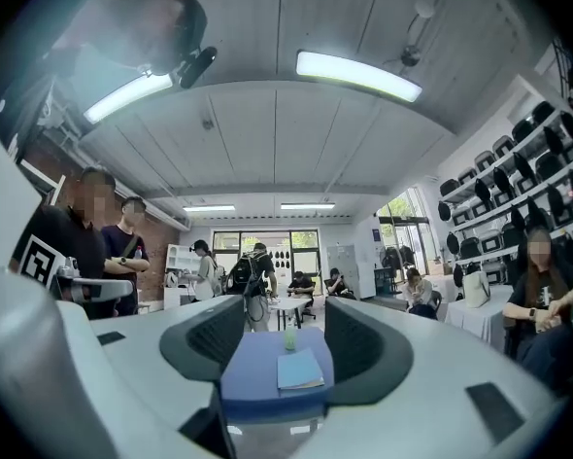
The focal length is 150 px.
### Tell me the distance from the viewpoint to the point seen at (290, 339).
2.1 ft.

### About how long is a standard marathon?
About 42 kilometres (26 miles)

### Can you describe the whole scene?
A fisheye camera looks out past a gripper's dark jaws, with a blue item and a small greenish object between them. Several people are standing or sitting around a white room with long ceiling lights and windows at the back. Shelves holding many dark items line the right wall, and there is brick on the left.

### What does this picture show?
A wide-angle view from a gripper in a bright room, with several people around and rows of dark items on wall shelves.

